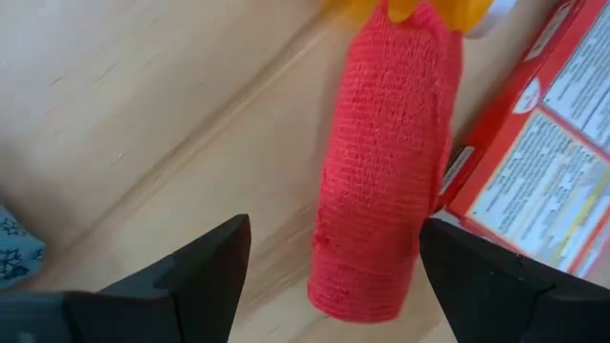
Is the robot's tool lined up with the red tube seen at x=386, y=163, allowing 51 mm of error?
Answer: Yes
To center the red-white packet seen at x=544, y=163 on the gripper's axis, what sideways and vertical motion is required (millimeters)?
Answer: Right by 91 mm and up by 15 mm
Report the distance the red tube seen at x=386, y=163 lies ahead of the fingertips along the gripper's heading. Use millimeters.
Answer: About 6 mm
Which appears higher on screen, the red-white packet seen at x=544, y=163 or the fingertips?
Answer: The red-white packet seen at x=544, y=163
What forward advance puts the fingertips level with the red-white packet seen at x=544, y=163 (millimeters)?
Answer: About 29 mm
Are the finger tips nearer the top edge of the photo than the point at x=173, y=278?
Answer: Yes
